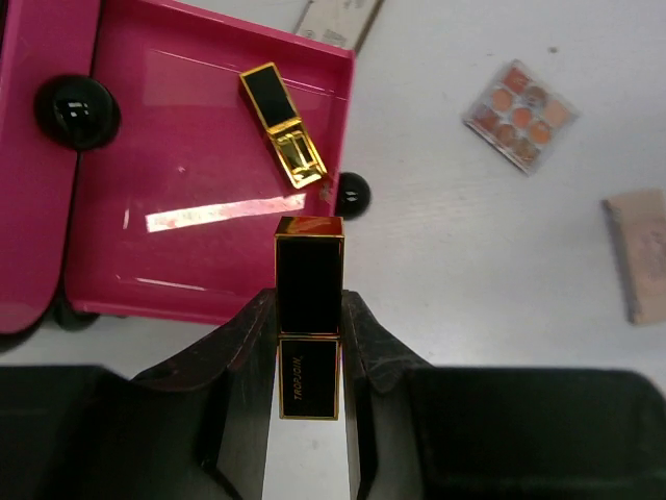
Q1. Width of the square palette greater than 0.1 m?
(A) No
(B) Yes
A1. A

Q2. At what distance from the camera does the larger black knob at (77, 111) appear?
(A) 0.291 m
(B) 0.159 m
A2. B

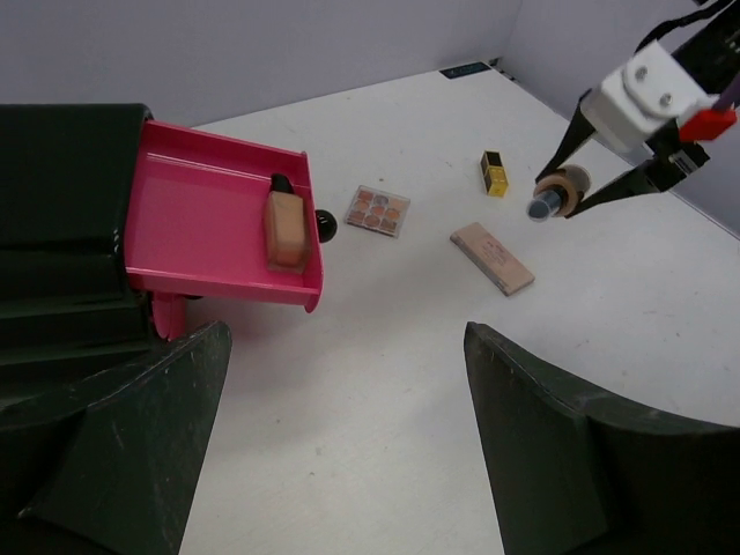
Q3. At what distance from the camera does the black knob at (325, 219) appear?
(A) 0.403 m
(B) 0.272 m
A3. A

